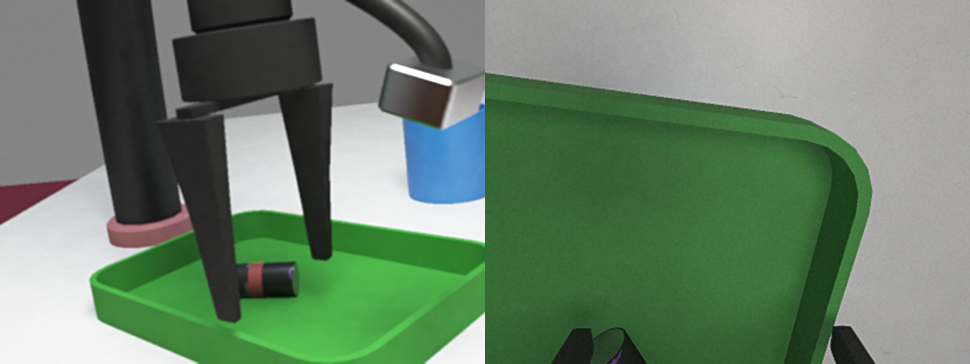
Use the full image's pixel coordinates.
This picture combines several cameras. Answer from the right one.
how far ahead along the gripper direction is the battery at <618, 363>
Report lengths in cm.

1.0 cm forward.

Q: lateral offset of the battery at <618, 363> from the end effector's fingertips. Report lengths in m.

I'd say 0.042 m to the left.

